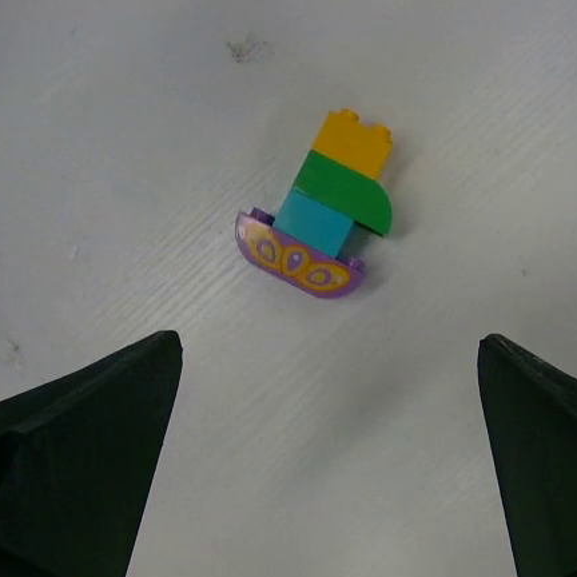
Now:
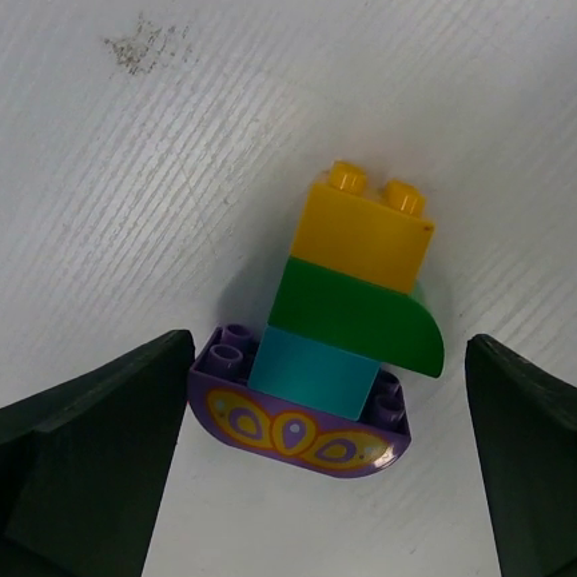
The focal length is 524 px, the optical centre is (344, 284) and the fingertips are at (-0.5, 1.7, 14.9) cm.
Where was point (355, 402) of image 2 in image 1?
[335, 245]
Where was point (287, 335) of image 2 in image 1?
[300, 196]
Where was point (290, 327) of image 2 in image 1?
[302, 191]
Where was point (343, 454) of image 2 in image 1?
[323, 280]
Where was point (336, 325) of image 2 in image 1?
[330, 193]
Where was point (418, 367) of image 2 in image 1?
[374, 226]
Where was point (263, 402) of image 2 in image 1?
[280, 237]
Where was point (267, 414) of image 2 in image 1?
[281, 246]
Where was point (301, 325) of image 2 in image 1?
[309, 190]
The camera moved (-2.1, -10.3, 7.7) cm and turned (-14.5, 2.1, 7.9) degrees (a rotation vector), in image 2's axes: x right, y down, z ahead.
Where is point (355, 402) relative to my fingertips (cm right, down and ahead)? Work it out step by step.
Same point in image 1: (335, 245)
Lens distortion: small
Corrected for the turn = (335, 245) rotated by (14.5, -2.1, -7.9) degrees = (300, 109)
Disparity in y = 109 − 402 = -293 px
Pixels from centre = 109 − 284 = -175 px
Depth = (focal length × move down − pixels from centre × move ahead) ÷ disparity = (524 × (-10.3) − (-175) × 7.7) ÷ (-293) = (-5397.2 − (-1347.5)) ÷ (-293) = -4049.7 ÷ (-293) = 13.8 cm
Right of the camera = (x − centre x) × depth ÷ focal length = (355 − 344) × 13.8 ÷ 524 = 0.3 cm
Down from the camera = (y − centre y) × depth ÷ focal length = (402 − 284) × 13.8 ÷ 524 = 3.1 cm
Offset = (right, down, depth) − fingertips = (0.3, 3.1, 13.8) − (-0.5, 1.7, 14.9) = (0.8, 1.4, -1.1) cm
Between the fingers? yes
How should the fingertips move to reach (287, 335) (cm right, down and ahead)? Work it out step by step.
Same point in image 1: (300, 196)
Lens distortion: small
Corrected for the turn = (300, 196) rotated by (14.5, -2.1, -7.9) degrees = (254, 59)
Disparity in y = 59 − 335 = -276 px
Pixels from centre = 59 − 284 = -225 px
Depth = (focal length × move down − pixels from centre × move ahead) ÷ disparity = (524 × (-10.3) − (-225) × 7.7) ÷ (-276) = (-5397.2 − (-1732.5)) ÷ (-276) = -3664.7 ÷ (-276) = 13.3 cm
Right of the camera = (x − centre x) × depth ÷ focal length = (287 − 344) × 13.3 ÷ 524 = -1.4 cm
Down from the camera = (y − centre y) × depth ÷ focal length = (335 − 284) × 13.3 ÷ 524 = 1.3 cm
Offset = (right, down, depth) − fingertips = (-1.4, 1.3, 13.3) − (-0.5, 1.7, 14.9) = (-0.9, -0.4, -1.6) cm
Between the fingers? maybe
